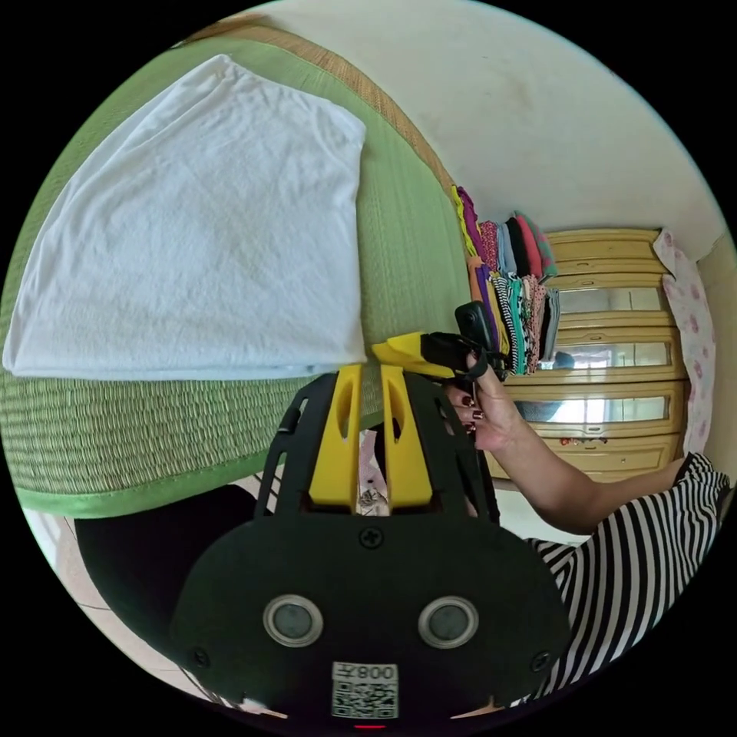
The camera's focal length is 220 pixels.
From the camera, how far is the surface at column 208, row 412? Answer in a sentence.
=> The camera's distance to the surface at column 208, row 412 comes out to 16.8 centimeters.
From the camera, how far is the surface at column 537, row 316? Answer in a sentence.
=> The camera's distance to the surface at column 537, row 316 comes out to 85.3 centimeters.
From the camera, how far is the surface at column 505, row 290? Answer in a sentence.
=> The camera's distance to the surface at column 505, row 290 comes out to 88.1 centimeters.
